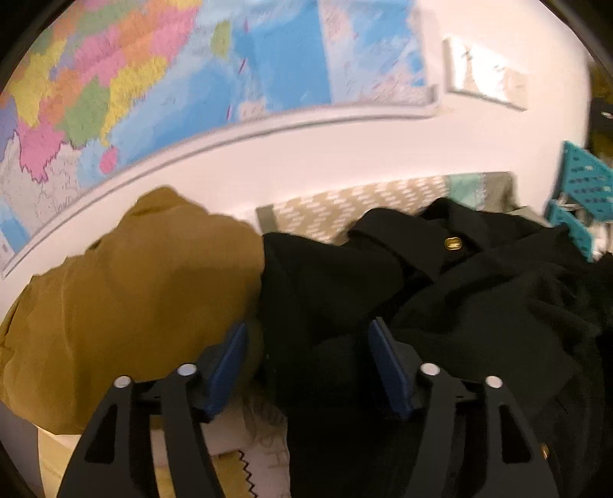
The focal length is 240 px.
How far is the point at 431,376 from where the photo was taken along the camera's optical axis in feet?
0.223

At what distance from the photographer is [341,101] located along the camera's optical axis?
0.697 feet

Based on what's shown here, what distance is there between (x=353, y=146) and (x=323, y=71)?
9.7cm

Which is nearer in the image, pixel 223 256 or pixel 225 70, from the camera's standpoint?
pixel 223 256

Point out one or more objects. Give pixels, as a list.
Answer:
- teal crate [582, 191]
- mustard garment [130, 306]
- wall map [191, 69]
- black coat [440, 299]

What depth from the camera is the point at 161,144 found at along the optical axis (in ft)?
0.622

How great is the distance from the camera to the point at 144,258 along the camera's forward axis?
118 mm

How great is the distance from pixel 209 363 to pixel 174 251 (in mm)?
78

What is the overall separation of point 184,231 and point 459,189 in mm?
375

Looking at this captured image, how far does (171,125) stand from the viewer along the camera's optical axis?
7.11 inches

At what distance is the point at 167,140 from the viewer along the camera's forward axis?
0.189 meters

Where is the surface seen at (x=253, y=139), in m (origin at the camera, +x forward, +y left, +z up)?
(0.219, 0.057, 0.129)

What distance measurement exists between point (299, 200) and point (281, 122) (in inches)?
3.79

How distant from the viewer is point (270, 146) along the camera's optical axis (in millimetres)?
229

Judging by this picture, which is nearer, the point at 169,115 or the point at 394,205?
the point at 169,115

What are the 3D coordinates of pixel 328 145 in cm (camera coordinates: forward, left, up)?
(24.5, -2.3, 13.2)

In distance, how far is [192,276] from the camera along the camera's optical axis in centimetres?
12.4

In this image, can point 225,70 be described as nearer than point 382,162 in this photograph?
Yes
